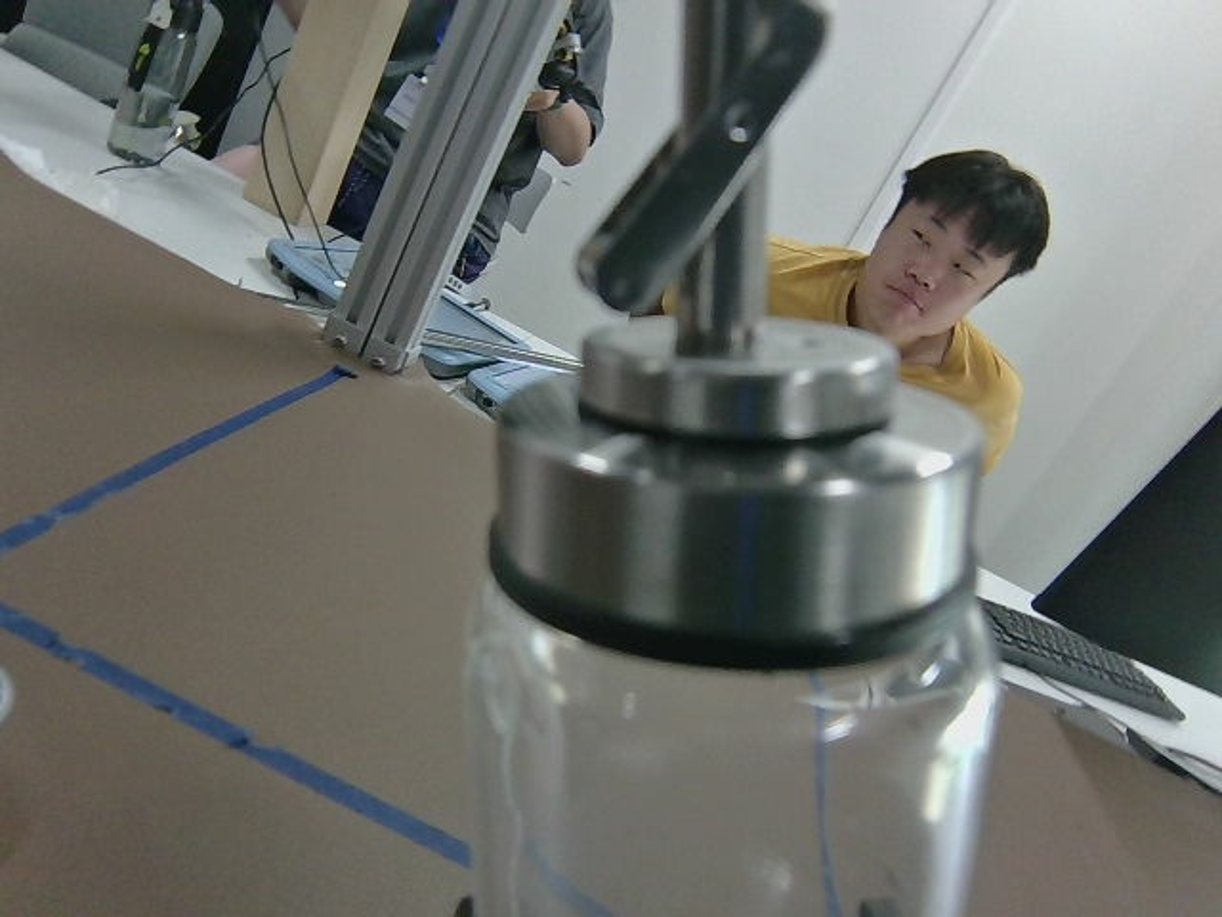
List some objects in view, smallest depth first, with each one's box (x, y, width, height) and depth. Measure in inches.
- aluminum extrusion post: [323, 0, 242, 373]; 23.1 in
- black monitor: [1033, 411, 189, 284]; 30.7 in
- black keyboard: [978, 596, 206, 124]; 43.5 in
- clear water bottle: [107, 0, 97, 164]; 45.8 in

